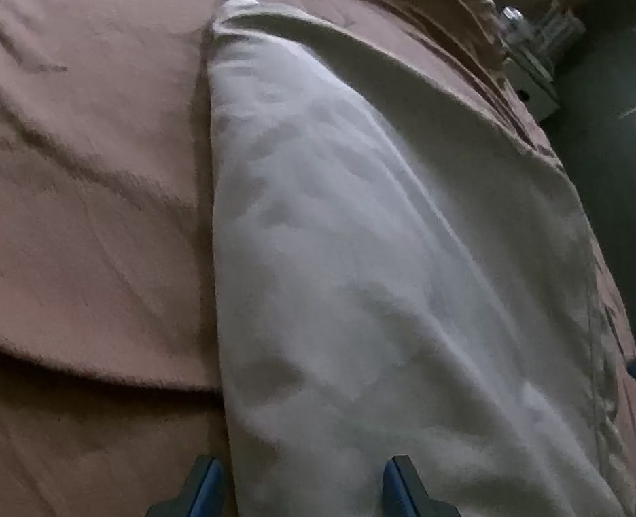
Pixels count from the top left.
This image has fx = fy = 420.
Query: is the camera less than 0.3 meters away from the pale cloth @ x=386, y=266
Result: yes
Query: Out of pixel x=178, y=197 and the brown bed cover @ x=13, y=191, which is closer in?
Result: the brown bed cover @ x=13, y=191
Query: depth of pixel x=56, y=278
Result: roughly 0.126 meters
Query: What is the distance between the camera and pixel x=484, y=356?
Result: roughly 0.164 meters
